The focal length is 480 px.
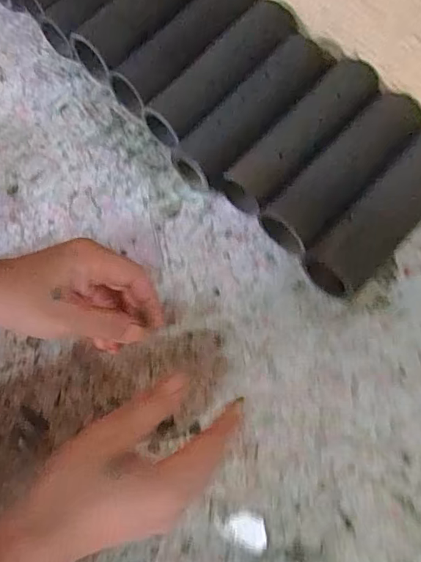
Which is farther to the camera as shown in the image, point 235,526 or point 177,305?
point 177,305

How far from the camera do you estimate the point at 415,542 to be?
393 millimetres

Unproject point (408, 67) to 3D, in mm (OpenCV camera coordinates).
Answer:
(178, -194, 456)

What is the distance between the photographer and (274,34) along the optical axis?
1.630ft

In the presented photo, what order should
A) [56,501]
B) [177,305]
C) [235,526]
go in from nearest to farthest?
[56,501] < [235,526] < [177,305]

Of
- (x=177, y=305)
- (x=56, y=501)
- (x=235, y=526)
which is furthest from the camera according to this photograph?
(x=177, y=305)

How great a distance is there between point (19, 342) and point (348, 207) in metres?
0.32

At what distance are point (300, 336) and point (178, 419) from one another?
0.13 meters

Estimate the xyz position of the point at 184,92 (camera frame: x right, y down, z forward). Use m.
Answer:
(-0.028, -0.189, 0.483)

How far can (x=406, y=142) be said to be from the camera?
46.5 centimetres

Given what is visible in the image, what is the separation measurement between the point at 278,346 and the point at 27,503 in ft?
0.83

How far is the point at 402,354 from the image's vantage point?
44.5 cm

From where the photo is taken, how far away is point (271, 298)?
1.488 feet

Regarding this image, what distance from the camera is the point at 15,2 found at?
54.2cm

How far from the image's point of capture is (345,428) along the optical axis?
0.42m

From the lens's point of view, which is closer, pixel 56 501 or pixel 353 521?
pixel 56 501

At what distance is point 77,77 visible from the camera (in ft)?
1.74

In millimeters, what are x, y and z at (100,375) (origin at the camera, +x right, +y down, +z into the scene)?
(-102, 86, 429)

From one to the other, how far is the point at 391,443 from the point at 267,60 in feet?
1.24

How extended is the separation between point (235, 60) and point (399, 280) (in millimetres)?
266

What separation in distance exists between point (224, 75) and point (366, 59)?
13.7cm

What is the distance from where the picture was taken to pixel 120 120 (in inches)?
20.25

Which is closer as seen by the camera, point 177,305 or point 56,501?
point 56,501
